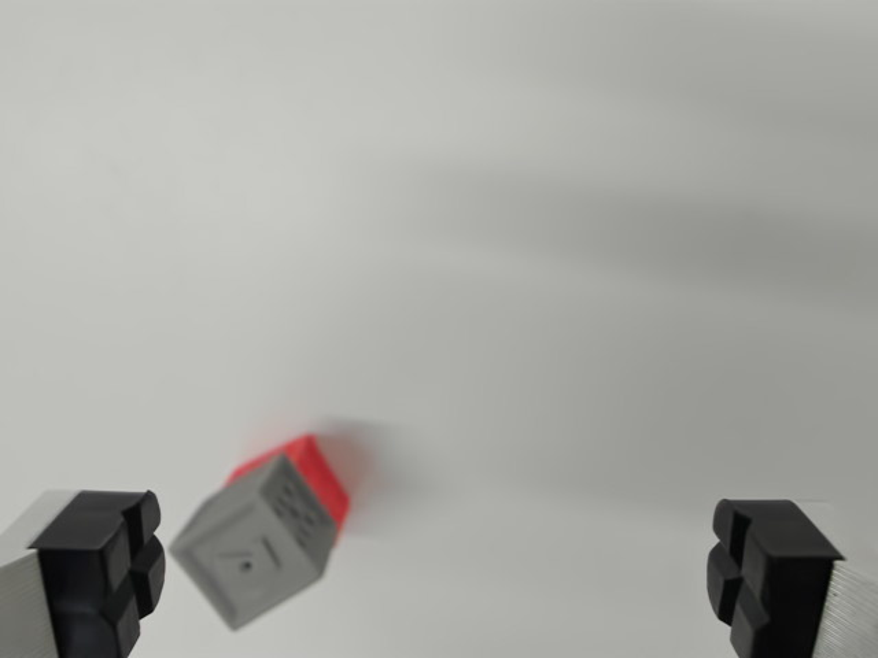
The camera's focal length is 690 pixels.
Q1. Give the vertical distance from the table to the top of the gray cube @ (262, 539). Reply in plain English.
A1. Its top is 10.6 cm up.

